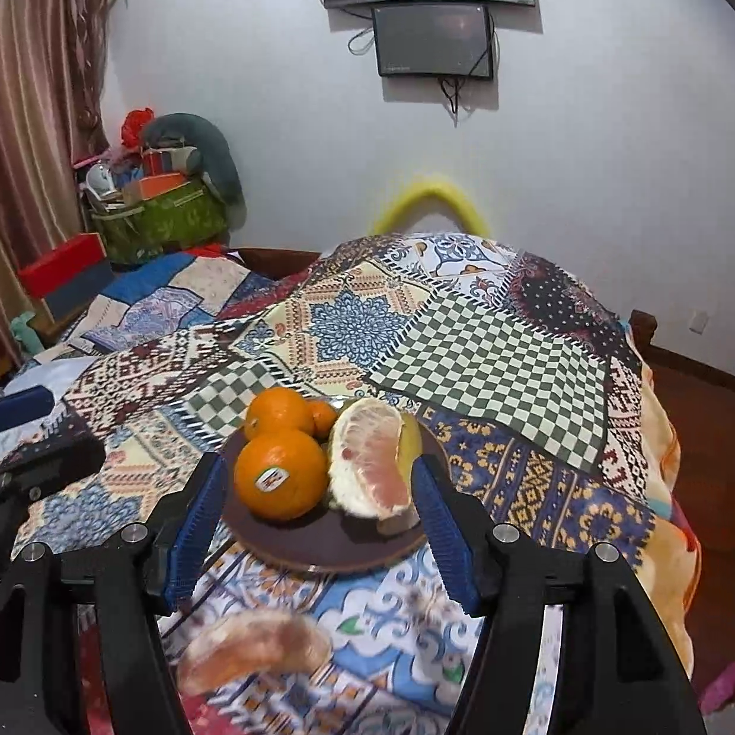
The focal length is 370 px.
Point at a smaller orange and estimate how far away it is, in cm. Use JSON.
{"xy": [280, 408], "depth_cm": 29.4}
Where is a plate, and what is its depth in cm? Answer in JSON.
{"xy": [326, 539], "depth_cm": 24.5}
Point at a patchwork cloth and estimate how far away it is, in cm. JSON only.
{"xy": [467, 357], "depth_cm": 40.3}
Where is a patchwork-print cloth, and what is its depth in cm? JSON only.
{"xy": [365, 681], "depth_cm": 16.3}
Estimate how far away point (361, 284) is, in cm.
50.2
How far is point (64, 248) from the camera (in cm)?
92.3
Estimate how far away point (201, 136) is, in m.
1.299
